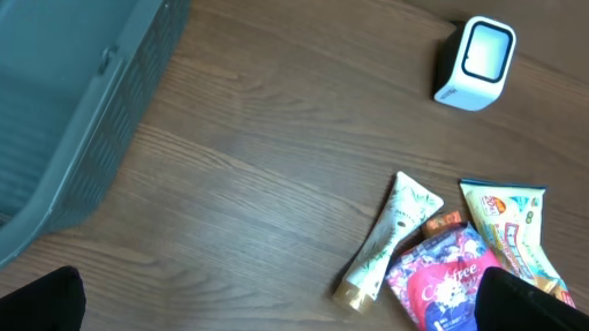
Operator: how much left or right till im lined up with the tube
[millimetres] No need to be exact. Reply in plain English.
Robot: I'd say 155 mm to the right.
